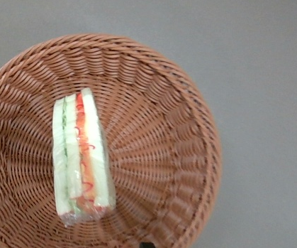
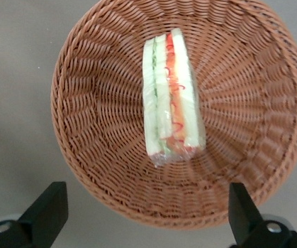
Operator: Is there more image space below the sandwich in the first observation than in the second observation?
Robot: no
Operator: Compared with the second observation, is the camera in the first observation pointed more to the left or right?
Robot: right
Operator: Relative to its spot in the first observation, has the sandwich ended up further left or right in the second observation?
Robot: right
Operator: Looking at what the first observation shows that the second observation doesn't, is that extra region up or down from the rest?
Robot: up
